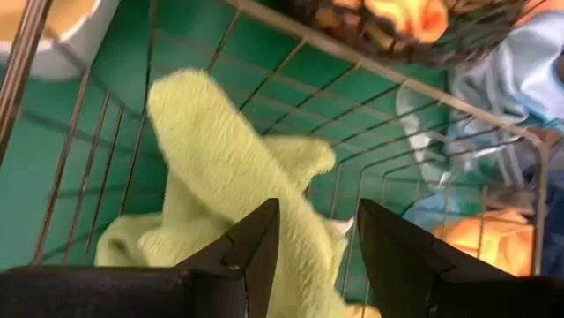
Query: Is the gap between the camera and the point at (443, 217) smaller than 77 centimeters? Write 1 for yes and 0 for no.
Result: 1
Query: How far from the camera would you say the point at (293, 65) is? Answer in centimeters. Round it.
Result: Looks like 26 centimeters.
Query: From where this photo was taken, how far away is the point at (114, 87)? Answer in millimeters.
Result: Roughly 191 millimeters from the viewpoint.
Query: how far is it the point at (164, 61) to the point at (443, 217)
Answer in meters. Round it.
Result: Estimated: 0.34 meters.
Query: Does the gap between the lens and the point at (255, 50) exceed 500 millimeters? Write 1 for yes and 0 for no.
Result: 0
